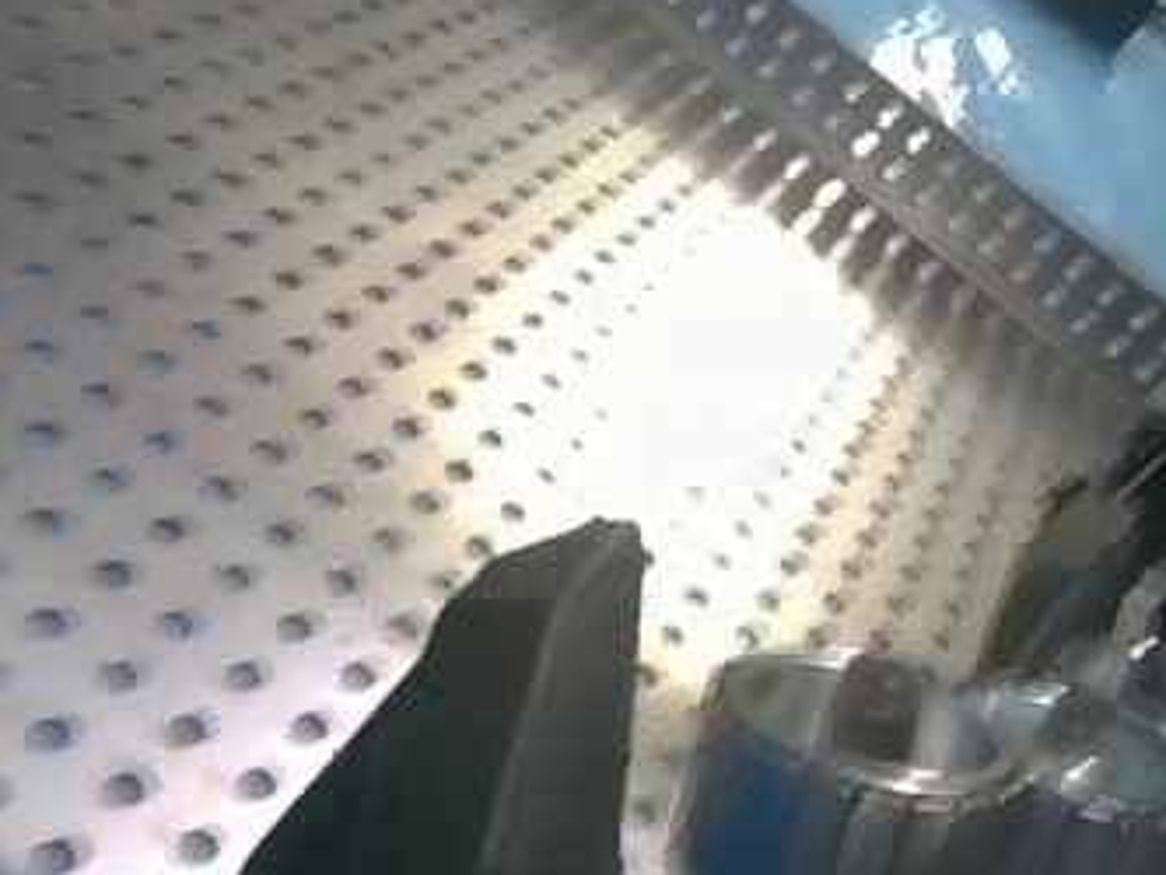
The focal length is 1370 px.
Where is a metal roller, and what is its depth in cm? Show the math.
Position in the image: (845, 813)
Opposite edges: (692, 773), (1005, 851)
Apparent span = √((1005 − 692)² + (851 − 773)²) = 323 px
Real span ≈ 3.7 cm
Depth = focal length × real span ÷ apparent span = 1370 × 3.7 ÷ 323 = 15.7 cm
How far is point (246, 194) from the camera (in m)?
0.33
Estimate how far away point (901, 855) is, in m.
0.15
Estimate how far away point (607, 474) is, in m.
0.33
